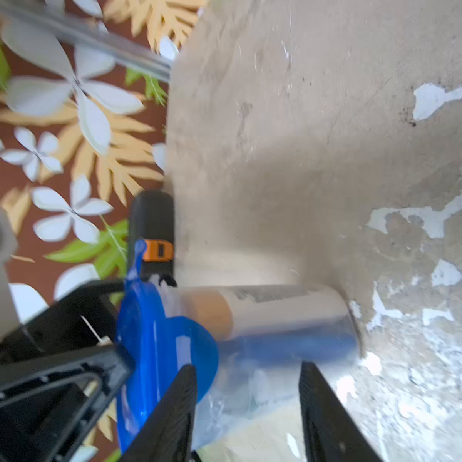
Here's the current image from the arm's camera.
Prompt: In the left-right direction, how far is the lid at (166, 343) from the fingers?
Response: left 36 mm

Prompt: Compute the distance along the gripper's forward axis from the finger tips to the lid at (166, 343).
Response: 21 mm

